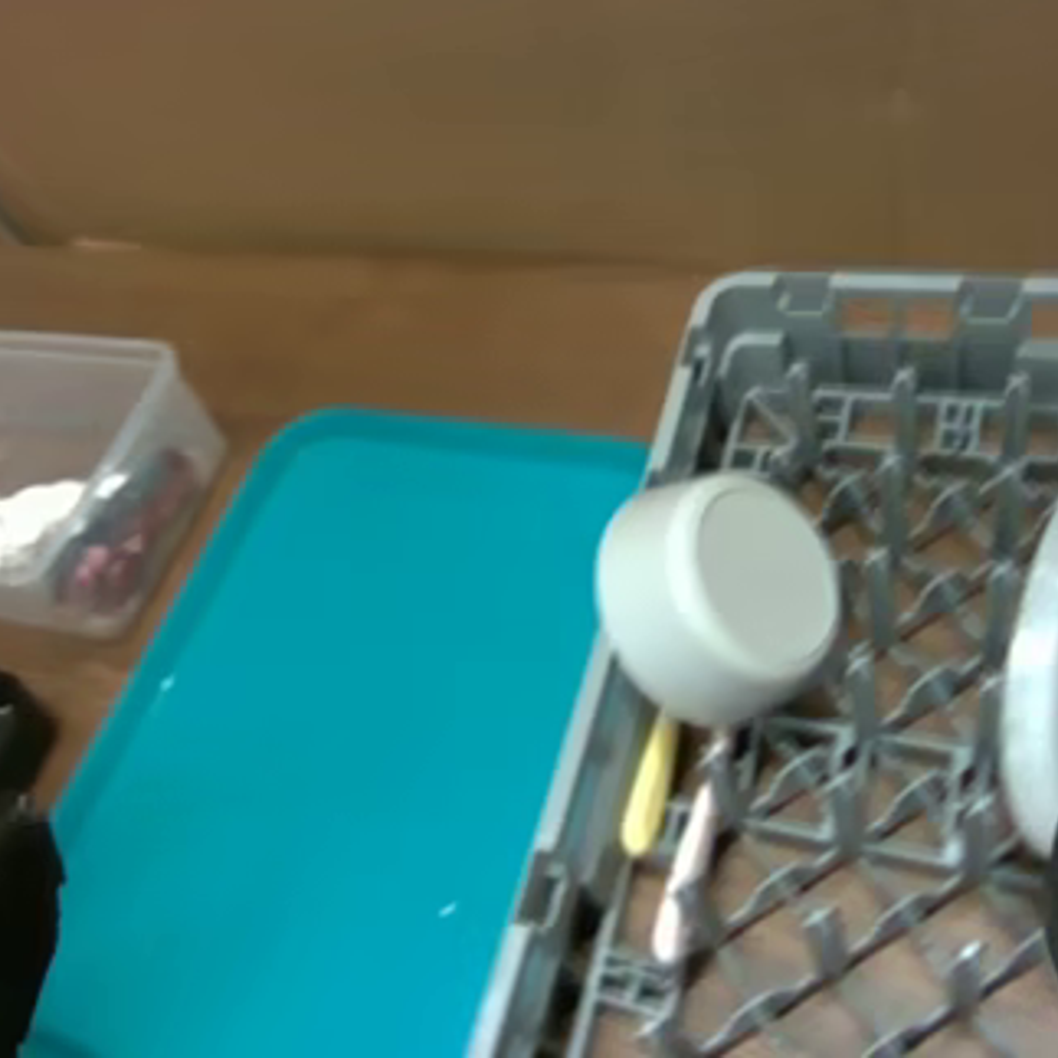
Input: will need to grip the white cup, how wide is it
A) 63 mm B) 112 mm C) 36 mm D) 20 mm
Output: B) 112 mm
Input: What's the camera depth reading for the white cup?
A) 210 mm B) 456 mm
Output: B) 456 mm
